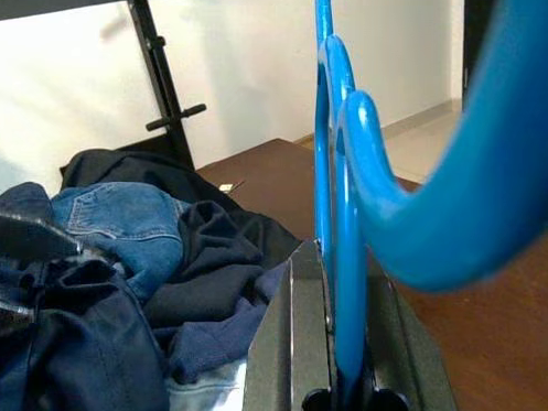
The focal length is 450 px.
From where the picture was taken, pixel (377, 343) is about 7.2 cm away.
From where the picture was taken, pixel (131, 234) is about 33.4 cm away.
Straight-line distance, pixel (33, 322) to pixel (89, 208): 11.5 cm.
